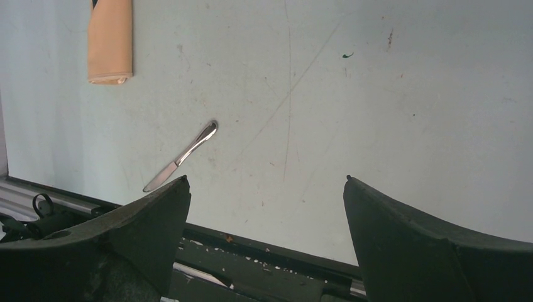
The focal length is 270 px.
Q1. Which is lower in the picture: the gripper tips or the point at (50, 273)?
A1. The point at (50, 273).

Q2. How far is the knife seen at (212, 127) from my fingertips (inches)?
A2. 10 inches.

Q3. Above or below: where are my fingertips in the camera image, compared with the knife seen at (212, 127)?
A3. Below.

